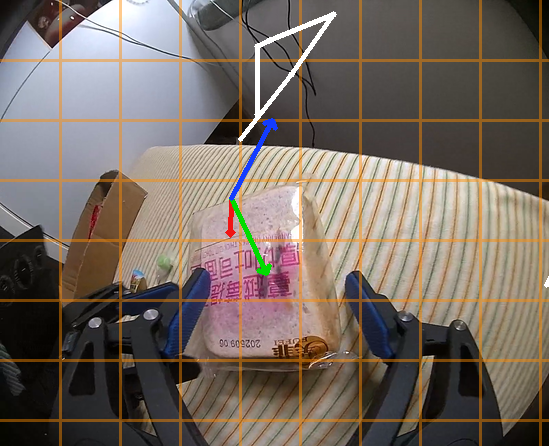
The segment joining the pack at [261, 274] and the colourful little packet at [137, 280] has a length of 16.6 cm.
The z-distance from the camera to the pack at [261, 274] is 10.8 cm.
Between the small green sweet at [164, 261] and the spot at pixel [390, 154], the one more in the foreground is the small green sweet at [164, 261].
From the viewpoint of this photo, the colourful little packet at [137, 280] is 18.7 cm away.
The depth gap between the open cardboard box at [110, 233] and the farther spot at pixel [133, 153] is 15.8 cm.
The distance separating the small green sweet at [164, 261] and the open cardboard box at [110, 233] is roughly 13.1 cm.
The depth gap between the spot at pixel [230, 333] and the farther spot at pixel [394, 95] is 23.2 cm.
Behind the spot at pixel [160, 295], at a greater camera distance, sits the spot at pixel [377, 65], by 15.7 cm.
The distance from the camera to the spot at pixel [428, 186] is 11.9 cm.
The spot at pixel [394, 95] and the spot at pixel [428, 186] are 34.7 cm apart.
